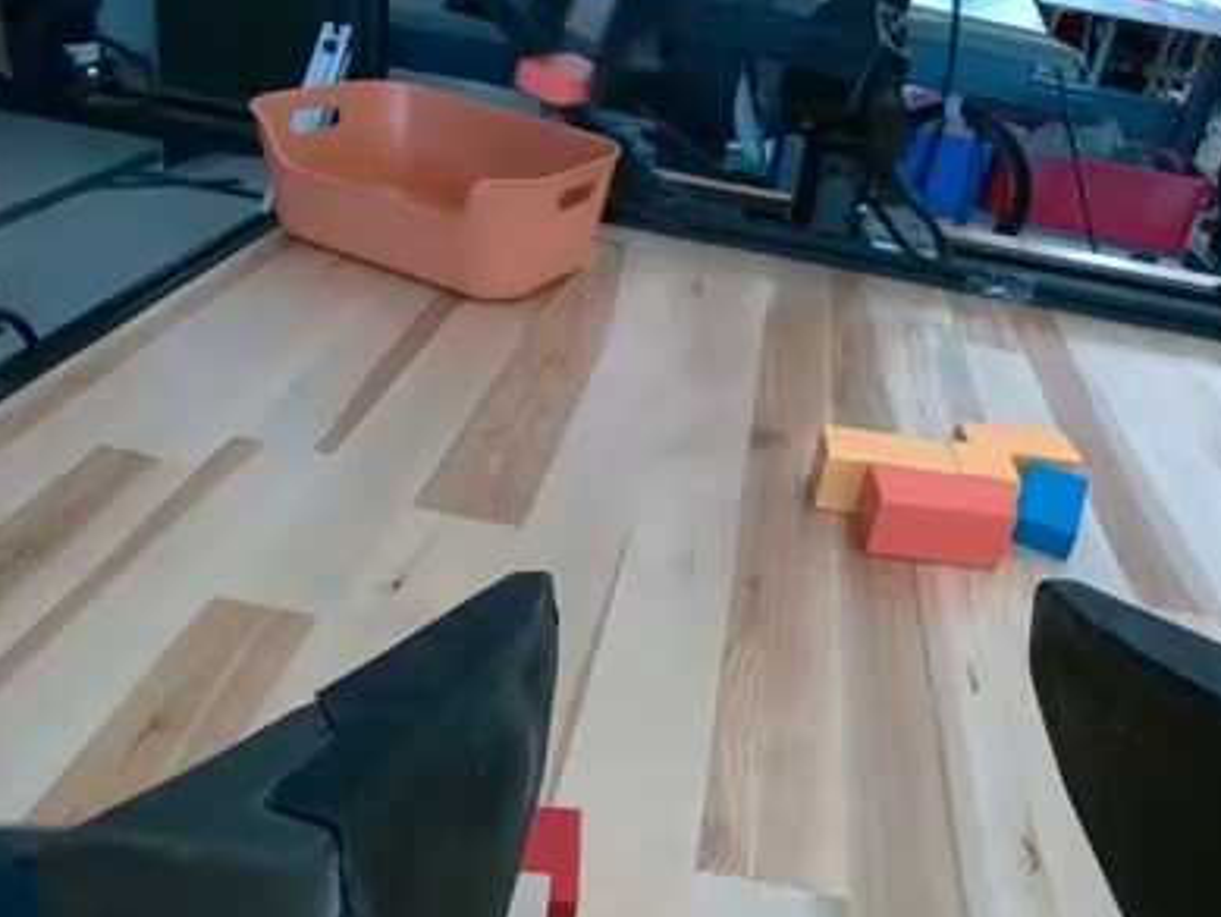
The red block at [936, 516] width?
1) 3.7 centimetres
2) 0.9 centimetres
3) 1.9 centimetres
1)
Guess the length of the red block at [936, 516].
1) 6.5 centimetres
2) 3.2 centimetres
1)
What is the depth value of the red block at [936, 516]?
1) 25.9 centimetres
2) 43.2 centimetres
3) 120.2 centimetres
4) 72.1 centimetres
2)
I'd like to know the distance between the blue block at [1056, 488] and the red block at [936, 516].
1) 1.2 centimetres
2) 2.3 centimetres
3) 4.4 centimetres
4) 8.4 centimetres
4)
